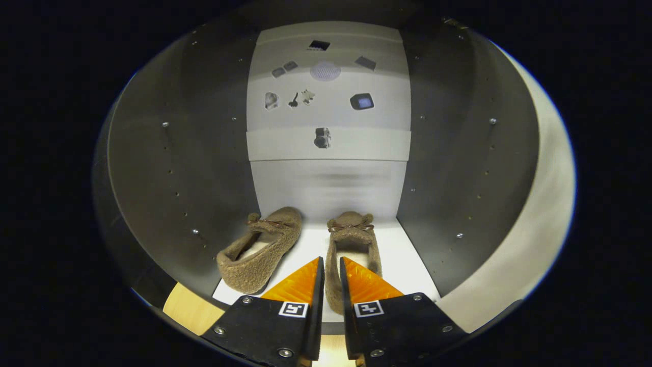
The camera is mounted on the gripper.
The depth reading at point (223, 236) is 23.1 centimetres.
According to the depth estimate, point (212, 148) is 20.2 centimetres from the camera.
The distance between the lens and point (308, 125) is 29.5 centimetres.
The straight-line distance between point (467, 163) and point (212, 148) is 35.5 centimetres.
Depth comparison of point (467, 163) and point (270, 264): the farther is point (270, 264).
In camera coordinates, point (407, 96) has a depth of 26.1 centimetres.
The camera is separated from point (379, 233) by 32.9 centimetres.
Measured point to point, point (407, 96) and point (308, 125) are 21.5 centimetres apart.
